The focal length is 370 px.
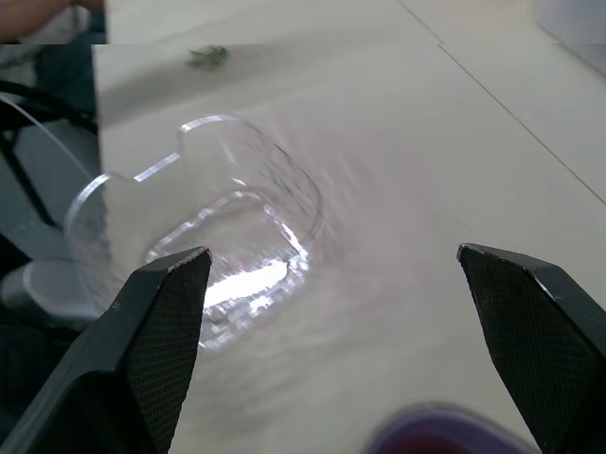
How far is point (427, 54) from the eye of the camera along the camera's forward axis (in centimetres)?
41.2

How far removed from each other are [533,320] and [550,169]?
294 millimetres

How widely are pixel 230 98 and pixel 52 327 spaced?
12.59 inches

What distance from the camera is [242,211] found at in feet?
1.091

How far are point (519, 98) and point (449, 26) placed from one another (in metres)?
0.144

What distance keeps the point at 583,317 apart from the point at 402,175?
10.77 inches

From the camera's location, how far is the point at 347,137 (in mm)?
361

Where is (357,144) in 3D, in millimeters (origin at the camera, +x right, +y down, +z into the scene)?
(50, -80, 354)

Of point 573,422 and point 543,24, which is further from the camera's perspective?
point 543,24

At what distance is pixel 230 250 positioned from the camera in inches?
12.29

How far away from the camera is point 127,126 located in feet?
1.386

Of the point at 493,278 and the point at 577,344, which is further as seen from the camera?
the point at 493,278

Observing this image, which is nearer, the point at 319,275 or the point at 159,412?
the point at 159,412

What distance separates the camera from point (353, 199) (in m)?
0.318

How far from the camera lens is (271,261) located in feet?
0.985

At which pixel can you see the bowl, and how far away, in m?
(194, 236), 0.325 m

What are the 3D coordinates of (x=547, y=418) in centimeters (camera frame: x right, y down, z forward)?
(4.5, 3.5, 6.7)

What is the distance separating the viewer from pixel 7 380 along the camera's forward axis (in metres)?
0.318
